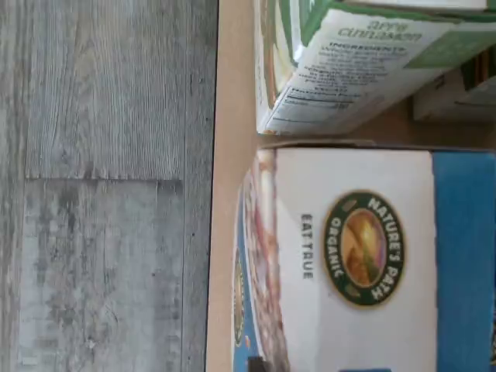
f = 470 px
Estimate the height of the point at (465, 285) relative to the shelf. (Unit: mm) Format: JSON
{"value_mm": 202}
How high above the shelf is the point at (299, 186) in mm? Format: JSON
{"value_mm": 202}
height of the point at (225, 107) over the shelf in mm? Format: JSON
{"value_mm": 0}
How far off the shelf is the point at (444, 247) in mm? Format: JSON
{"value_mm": 202}
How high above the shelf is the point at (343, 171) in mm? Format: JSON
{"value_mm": 202}
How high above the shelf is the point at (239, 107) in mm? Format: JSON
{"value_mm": 0}
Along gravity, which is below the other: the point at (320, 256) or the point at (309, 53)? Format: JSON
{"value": "point at (309, 53)"}
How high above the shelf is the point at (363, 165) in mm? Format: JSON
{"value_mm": 202}
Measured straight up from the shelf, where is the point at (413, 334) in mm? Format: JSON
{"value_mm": 203}
